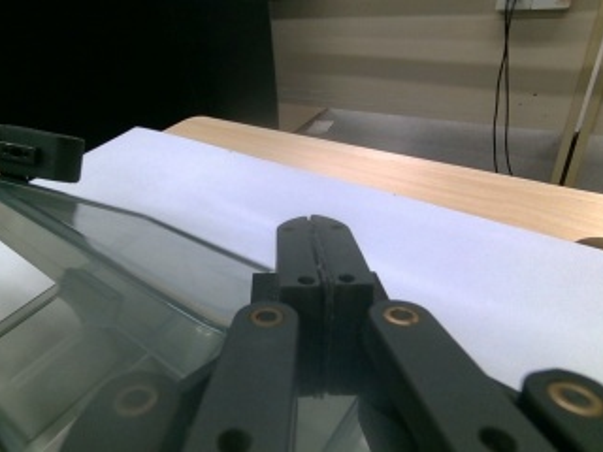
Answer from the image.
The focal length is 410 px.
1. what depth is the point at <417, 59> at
53.7 inches
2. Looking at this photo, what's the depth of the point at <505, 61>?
48.8 inches
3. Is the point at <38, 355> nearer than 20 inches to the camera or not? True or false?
True
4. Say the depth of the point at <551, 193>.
14.5 inches
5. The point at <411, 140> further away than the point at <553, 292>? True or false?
True
